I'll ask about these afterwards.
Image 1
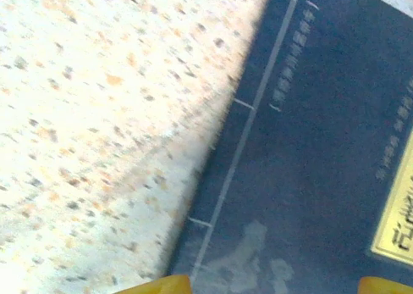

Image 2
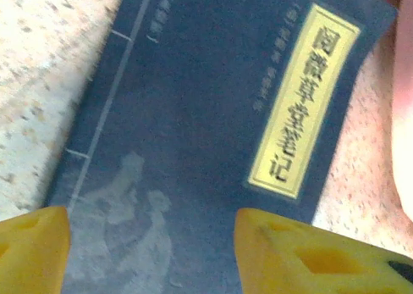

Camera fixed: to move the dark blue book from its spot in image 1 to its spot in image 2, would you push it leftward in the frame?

yes

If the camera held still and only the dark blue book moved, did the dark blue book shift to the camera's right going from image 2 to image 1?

yes

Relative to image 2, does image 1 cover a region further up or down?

up

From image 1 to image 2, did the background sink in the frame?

no

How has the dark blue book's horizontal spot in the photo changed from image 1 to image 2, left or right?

left

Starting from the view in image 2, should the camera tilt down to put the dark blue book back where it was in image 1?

no

